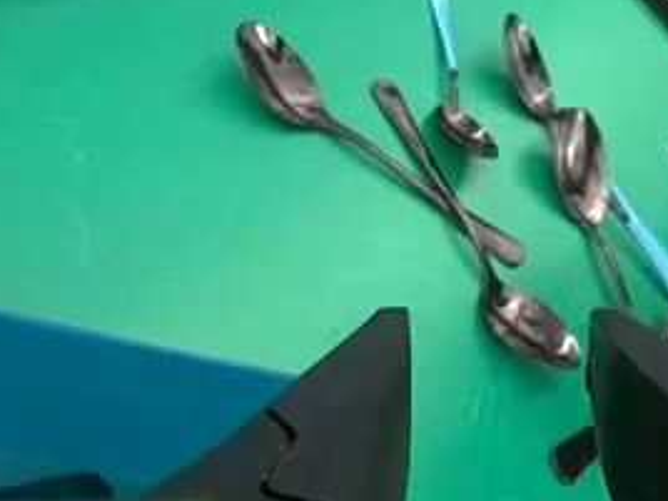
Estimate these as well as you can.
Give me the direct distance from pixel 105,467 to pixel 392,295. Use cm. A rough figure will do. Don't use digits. Fourteen centimetres.
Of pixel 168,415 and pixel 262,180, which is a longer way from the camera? Pixel 262,180.
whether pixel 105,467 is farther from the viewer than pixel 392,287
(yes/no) No.
